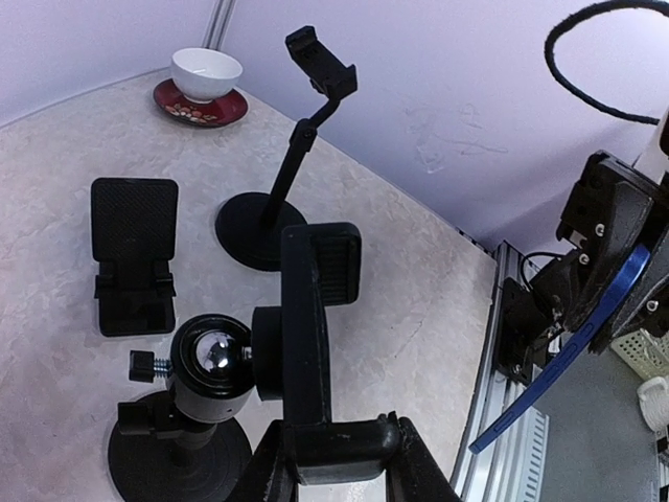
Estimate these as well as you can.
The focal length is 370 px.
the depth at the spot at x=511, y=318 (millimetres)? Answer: 490 mm
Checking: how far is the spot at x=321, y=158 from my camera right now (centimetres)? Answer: 58.9 cm
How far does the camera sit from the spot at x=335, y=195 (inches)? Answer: 21.2 in
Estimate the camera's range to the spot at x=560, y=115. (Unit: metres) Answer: 0.508 m
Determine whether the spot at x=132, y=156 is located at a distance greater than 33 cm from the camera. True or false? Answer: True
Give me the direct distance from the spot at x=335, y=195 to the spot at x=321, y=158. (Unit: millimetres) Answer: 89 mm
